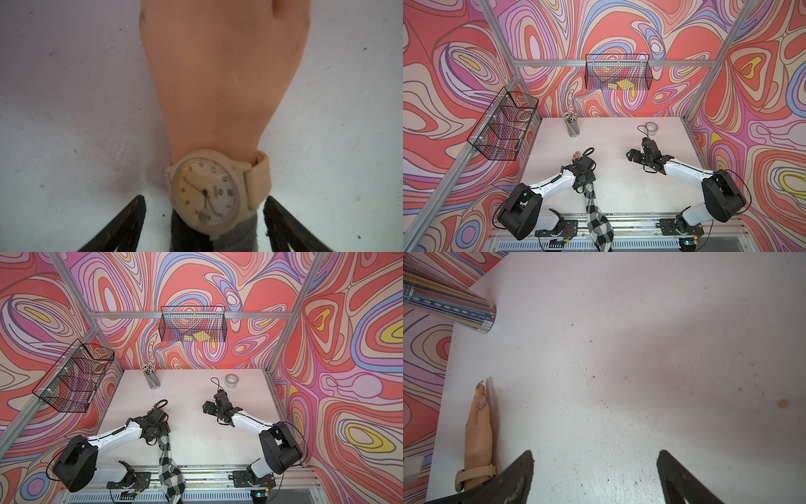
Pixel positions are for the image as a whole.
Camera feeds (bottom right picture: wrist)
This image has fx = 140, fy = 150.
Distance of the watch at (475, 474) from the gripper fingertips? 28.8 cm
